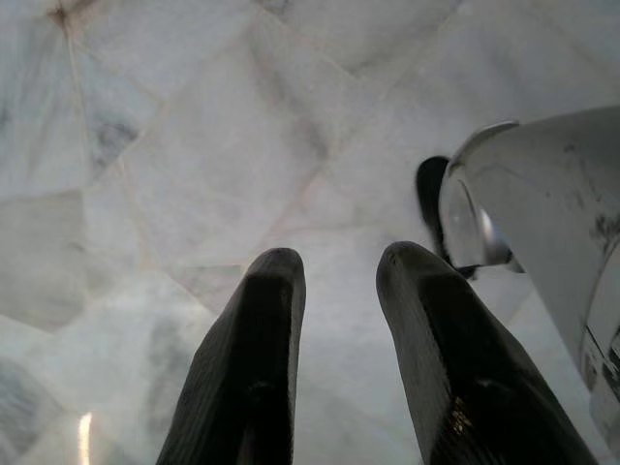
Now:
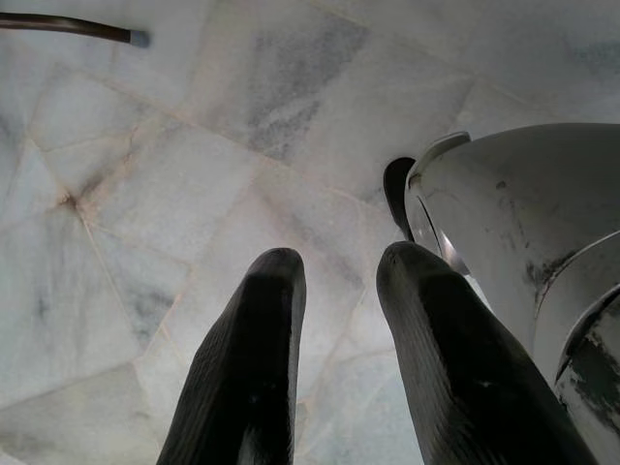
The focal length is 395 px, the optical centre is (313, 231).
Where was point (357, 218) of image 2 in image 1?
[337, 88]
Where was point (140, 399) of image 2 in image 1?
[80, 231]
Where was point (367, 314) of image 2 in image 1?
[324, 187]
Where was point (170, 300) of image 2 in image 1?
[134, 134]
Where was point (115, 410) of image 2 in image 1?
[52, 237]
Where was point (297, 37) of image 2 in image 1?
out of view
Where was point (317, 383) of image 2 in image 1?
[258, 247]
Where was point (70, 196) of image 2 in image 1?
[60, 8]
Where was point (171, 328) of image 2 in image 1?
[129, 164]
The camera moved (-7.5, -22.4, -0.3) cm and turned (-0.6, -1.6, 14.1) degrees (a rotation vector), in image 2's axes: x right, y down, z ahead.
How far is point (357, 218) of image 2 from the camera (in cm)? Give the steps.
Match in image 1: (337, 88)
Lens distortion: small
Corrected for the turn = (337, 88) rotated by (0.6, 1.6, -14.1) degrees = (312, 80)
Disparity in y = 80 - 218 = -138 px
Pixels from centre = 80 - 231 = -151 px
Depth = (focal length × move down - pixels from centre × move ahead) / disparity = (395 × (-22.4) - (-151) × (-0.3)) / (-138) = (-8848 - 45.3) / (-138) = -8893.3 / (-138) = 64.4 cm
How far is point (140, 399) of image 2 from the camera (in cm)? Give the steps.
Match in image 1: (80, 231)
Lens distortion: small
Corrected for the turn = (80, 231) rotated by (0.6, 1.6, -14.1) degrees = (101, 281)
Disparity in y = 281 - 399 = -118 px
Pixels from centre = 281 - 231 = 50 px
Depth = (focal length × move down - pixels from centre × move ahead) / disparity = (395 × (-22.4) - 50 × (-0.3)) / (-118) = (-8848 - (-15)) / (-118) = -8833 / (-118) = 74.9 cm
